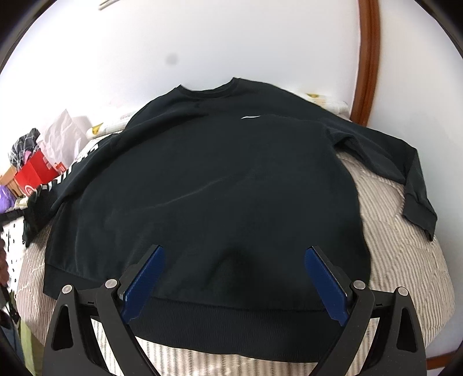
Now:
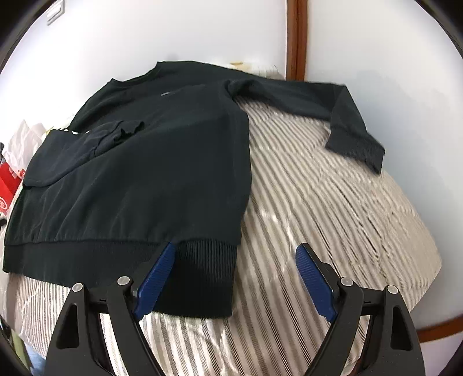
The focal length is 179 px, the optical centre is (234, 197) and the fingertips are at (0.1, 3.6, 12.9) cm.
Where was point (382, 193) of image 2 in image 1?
[431, 257]
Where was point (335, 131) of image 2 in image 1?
[408, 198]
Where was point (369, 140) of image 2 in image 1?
[429, 209]
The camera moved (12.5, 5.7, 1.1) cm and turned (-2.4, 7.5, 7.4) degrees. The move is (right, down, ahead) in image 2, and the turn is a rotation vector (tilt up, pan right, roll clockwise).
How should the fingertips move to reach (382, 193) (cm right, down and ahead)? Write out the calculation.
In image 1: (431, 257)
Lens distortion: too large to triangulate
Estimated depth ≈ 17.6 cm
Right of the camera ≈ 19.6 cm
Down from the camera ≈ -0.5 cm
From the fingertips = (right, down, depth) - fingertips = (19.6, -0.5, 17.6) - (0.1, 3.6, 12.9) = (19.5, -4.1, 4.7) cm
Between the fingers? no
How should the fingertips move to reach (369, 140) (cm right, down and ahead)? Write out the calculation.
In image 1: (429, 209)
Lens distortion: too large to triangulate
Estimated depth ≈ 20.7 cm
Right of the camera ≈ 21.0 cm
Down from the camera ≈ -8.7 cm
From the fingertips = (right, down, depth) - fingertips = (21.0, -8.7, 20.7) - (0.1, 3.6, 12.9) = (20.9, -12.3, 7.8) cm
Between the fingers? no
